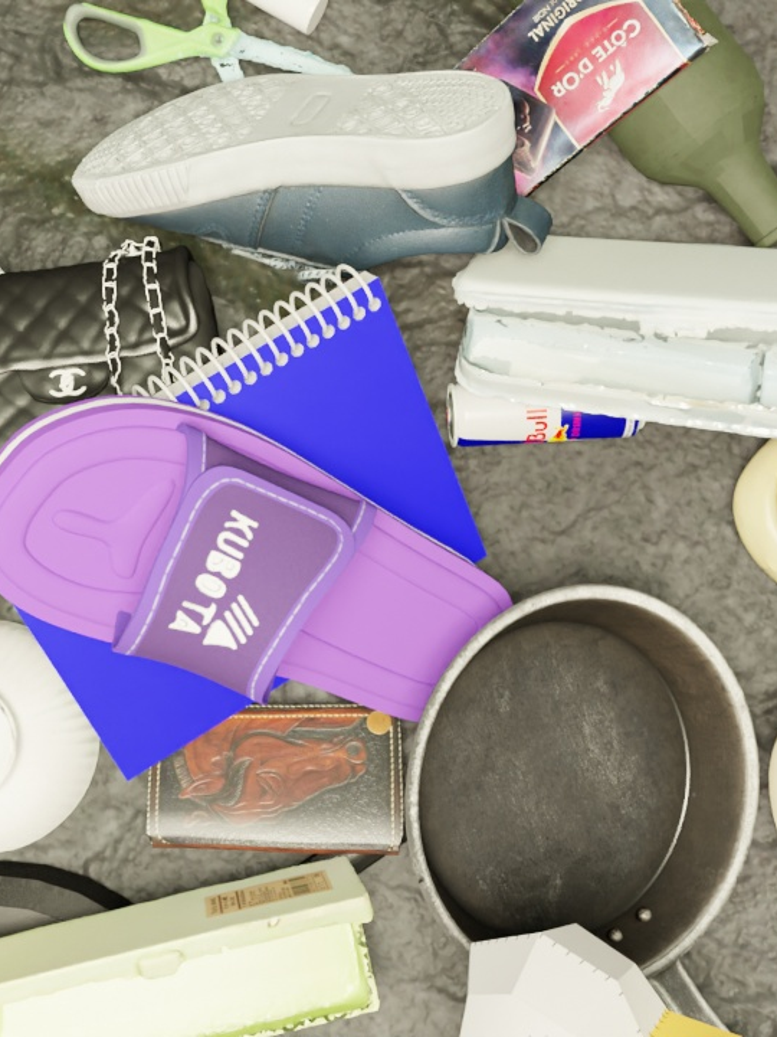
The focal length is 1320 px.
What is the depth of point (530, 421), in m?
0.642
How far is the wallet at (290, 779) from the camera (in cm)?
64.8
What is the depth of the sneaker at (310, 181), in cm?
64.3
